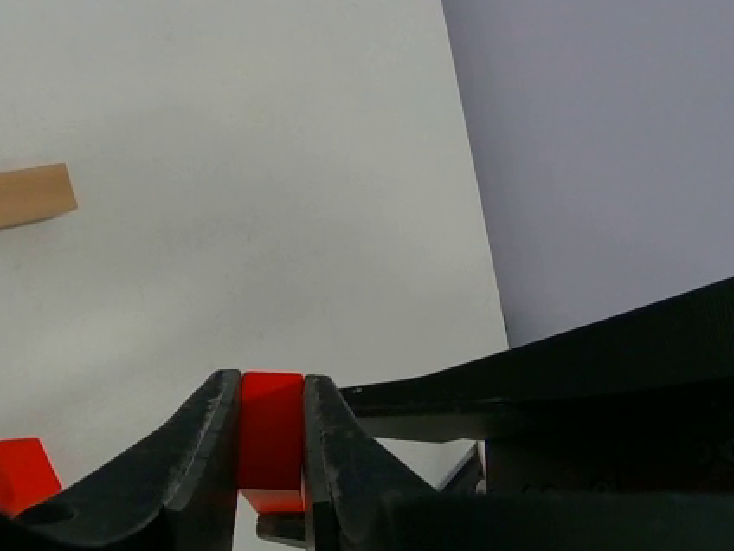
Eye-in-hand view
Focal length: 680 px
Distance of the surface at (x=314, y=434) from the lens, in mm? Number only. 104
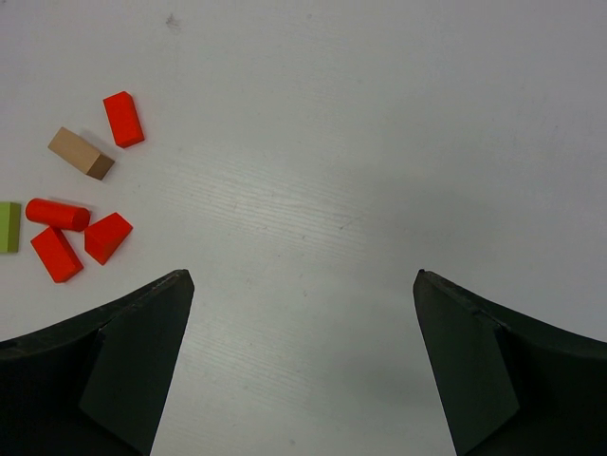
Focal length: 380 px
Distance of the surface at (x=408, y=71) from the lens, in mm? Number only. 351
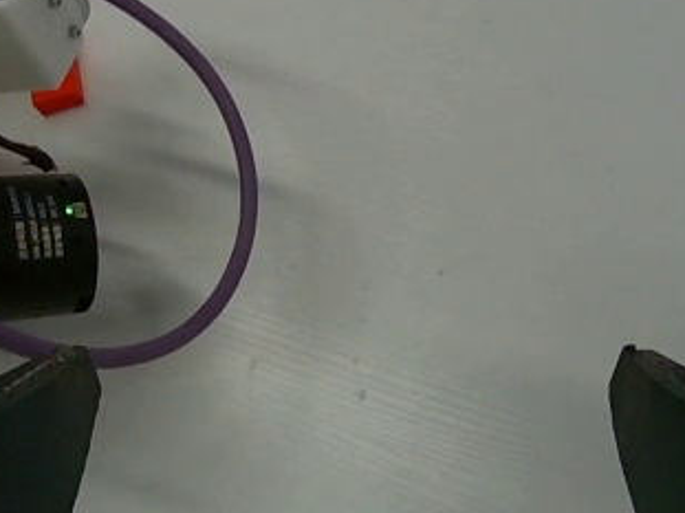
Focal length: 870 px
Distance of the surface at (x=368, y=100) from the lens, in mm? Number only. 442
